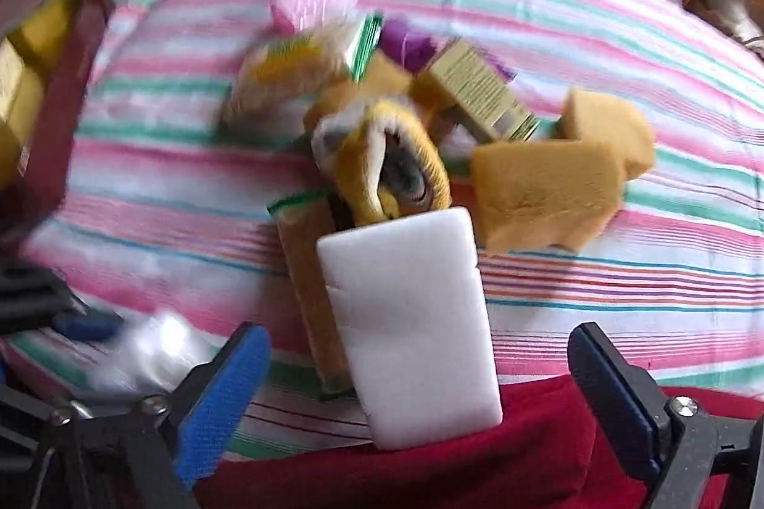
If rows were numbered upward starting from the bottom edge, which of the white rectangular block located at (405, 284) or the yellow sponge located at (590, 116) would be in a higher-numbered row? -> The yellow sponge
If one arm comes in from the left edge of the photo and another from the right, which arm is nearer to the yellow sponge located at (590, 116), right or left? -> Right
Project the centers of the yellow sponge located at (590, 116) and the white rectangular block located at (405, 284) onto the image's horizontal axis. Which end of the resulting interval, right or left, comes from the white rectangular block located at (405, 284)? -> Left
Suppose the picture is drawn on a screen starting at its bottom row. Which shows up first, the yellow sponge located at (590, 116) or the white rectangular block located at (405, 284)? -> The white rectangular block
